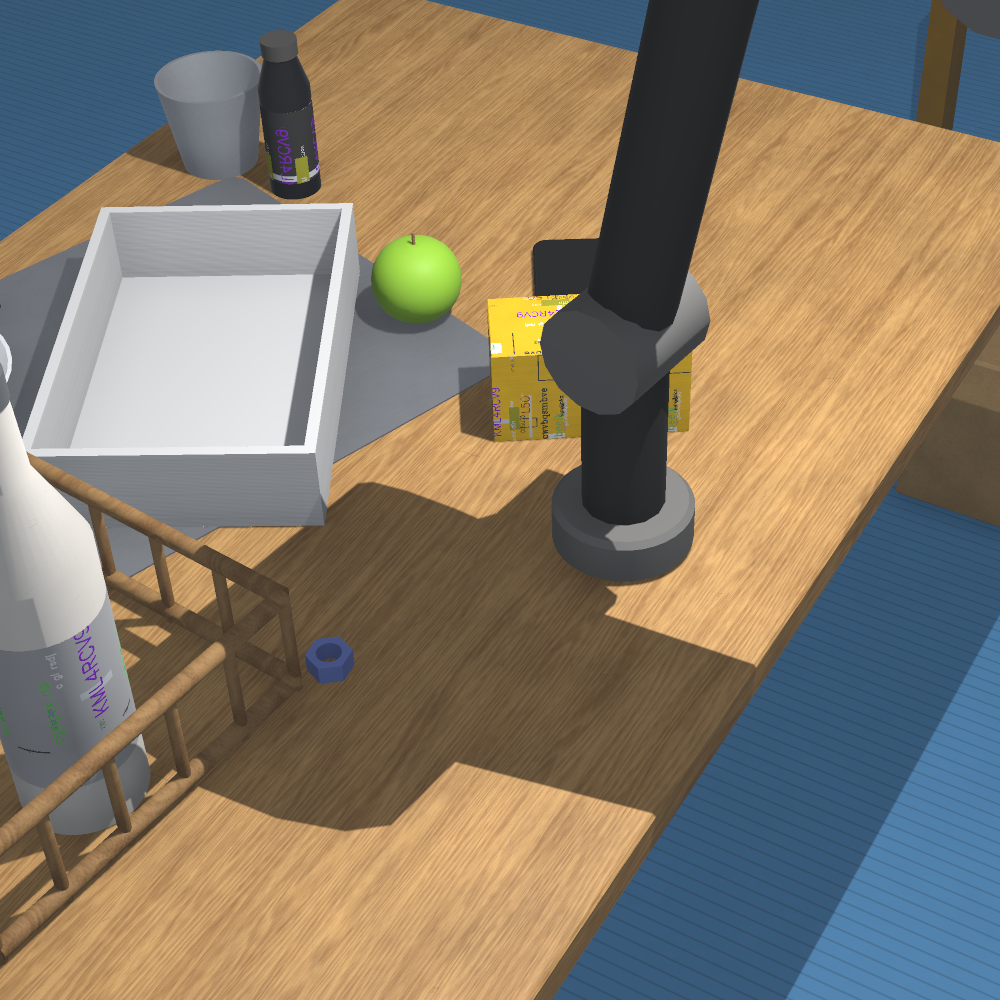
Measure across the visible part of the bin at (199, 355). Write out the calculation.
Physical size ≈ 20.4 cm
Endpoints: (57, 336), (344, 376)
Apparent size = √((344 − 57)² + (376 − 336)²) = 290 px
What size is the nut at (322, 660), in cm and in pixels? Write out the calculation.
Physical size ≈ 2.9 cm
Endpoints: (306, 662), (353, 657)
Apparent size = √((353 − 306)² + (662 − 657)²) = 47 px
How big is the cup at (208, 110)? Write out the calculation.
Physical size ≈ 11.2 cm
Endpoints: (208, 51), (208, 179)
Apparent size = 179 − 51 = 128 px
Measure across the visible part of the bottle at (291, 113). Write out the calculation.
Physical size ≈ 4.3 cm
Endpoints: (261, 118), (312, 111)
Apparent size = √((312 − 261)² + (118 − 111)²) = 51 px
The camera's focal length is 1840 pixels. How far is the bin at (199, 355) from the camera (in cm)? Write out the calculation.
Distance = focal length × physical size ÷ apparent size = 1840 × 20.4 ÷ 290 = 129.4 cm
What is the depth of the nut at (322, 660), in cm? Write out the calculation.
Distance = focal length × physical size ÷ apparent size = 1840 × 2.9 ÷ 47 = 113.5 cm
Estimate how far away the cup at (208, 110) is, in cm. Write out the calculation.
Distance = focal length × physical size ÷ apparent size = 1840 × 11.2 ÷ 128 = 161.0 cm
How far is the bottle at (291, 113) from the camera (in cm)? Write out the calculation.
Distance = focal length × physical size ÷ apparent size = 1840 × 4.3 ÷ 51 = 155.1 cm
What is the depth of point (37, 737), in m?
1.00
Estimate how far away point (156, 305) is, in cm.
143.9
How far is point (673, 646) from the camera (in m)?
1.15
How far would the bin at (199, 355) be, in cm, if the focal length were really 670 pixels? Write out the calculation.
Distance = focal length × physical size ÷ apparent size = 670 × 20.4 ÷ 290 = 47.1 cm
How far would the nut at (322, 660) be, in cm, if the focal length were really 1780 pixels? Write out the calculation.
Distance = focal length × physical size ÷ apparent size = 1780 × 2.9 ÷ 47 = 109.8 cm
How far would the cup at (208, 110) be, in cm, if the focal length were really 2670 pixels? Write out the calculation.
Distance = focal length × physical size ÷ apparent size = 2670 × 11.2 ÷ 128 = 233.6 cm
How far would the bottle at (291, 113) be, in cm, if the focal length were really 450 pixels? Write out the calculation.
Distance = focal length × physical size ÷ apparent size = 450 × 4.3 ÷ 51 = 37.9 cm
